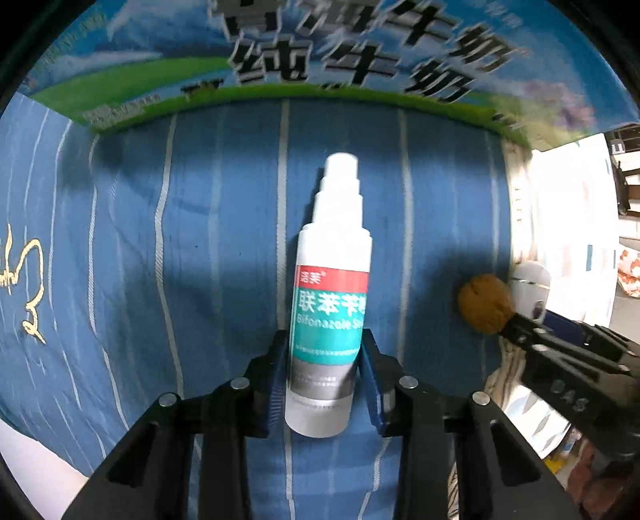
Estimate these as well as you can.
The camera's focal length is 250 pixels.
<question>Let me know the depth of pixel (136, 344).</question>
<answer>0.107 meters</answer>
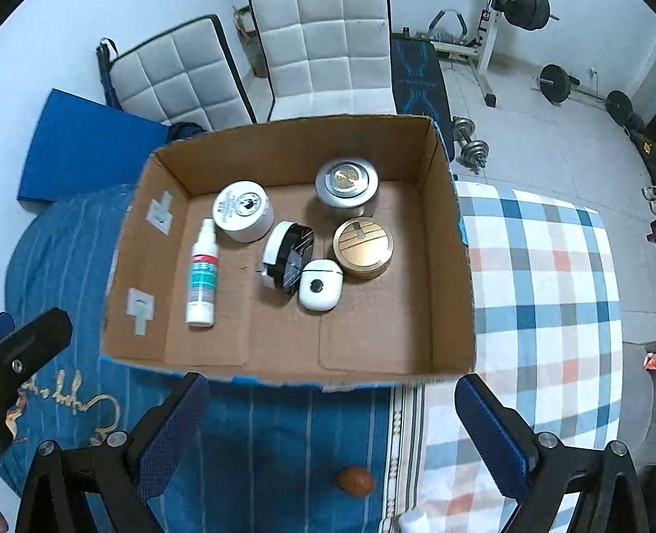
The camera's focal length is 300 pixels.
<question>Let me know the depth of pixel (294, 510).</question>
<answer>0.246 meters</answer>
